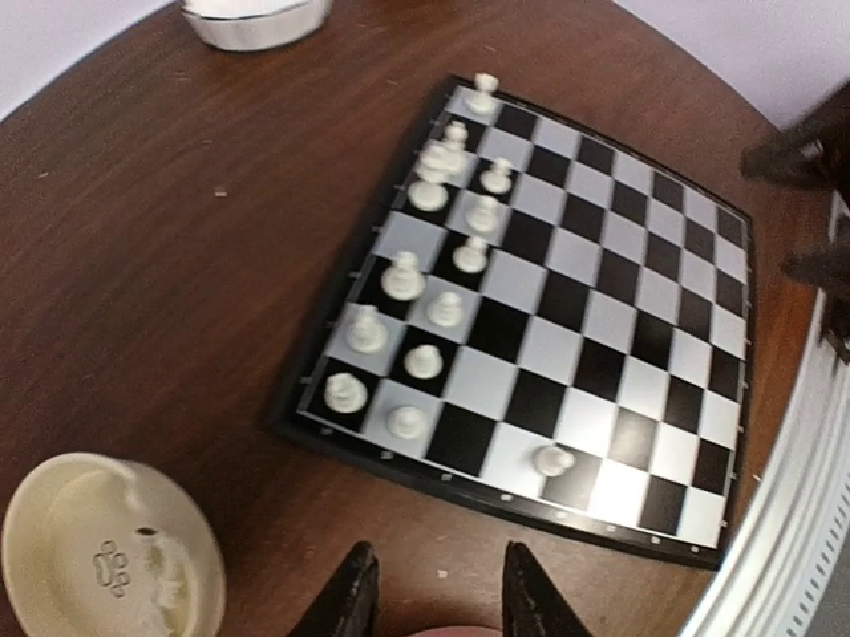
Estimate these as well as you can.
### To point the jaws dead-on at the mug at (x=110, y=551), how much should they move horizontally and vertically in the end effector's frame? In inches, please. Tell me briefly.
I'd say 6.9 inches to the left and 3.7 inches down.

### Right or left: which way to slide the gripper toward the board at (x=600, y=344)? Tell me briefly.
Easy: right.

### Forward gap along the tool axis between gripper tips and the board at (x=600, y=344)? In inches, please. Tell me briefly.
Estimated 6.2 inches.

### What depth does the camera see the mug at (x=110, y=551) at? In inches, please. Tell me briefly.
About 6.9 inches.

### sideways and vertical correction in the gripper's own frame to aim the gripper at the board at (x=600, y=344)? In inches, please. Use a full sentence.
The gripper should go 3.6 inches to the right and 0.9 inches down.

